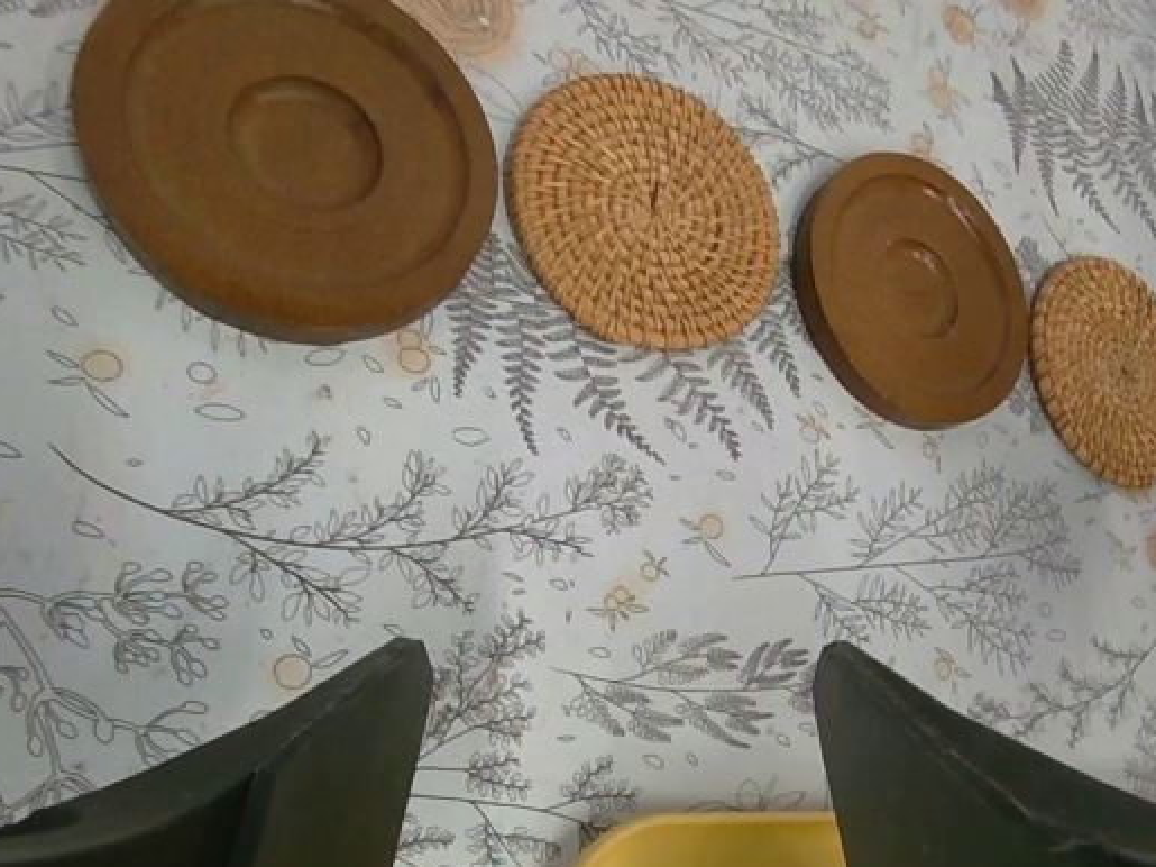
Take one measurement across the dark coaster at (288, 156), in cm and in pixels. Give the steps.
True size ≈ 10.5 cm
Edges: (88, 171), (494, 171)
Apparent size = 494 - 88 = 406 px
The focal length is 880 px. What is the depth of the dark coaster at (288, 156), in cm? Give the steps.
Distance = focal length * true size / apparent size = 880 * 10.5 / 406 = 22.8 cm
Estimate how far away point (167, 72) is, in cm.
22.3
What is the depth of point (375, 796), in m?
0.120
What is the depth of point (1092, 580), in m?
0.362
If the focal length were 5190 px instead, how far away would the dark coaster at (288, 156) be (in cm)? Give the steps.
Distance = focal length * true size / apparent size = 5190 * 10.5 / 406 = 134.2 cm
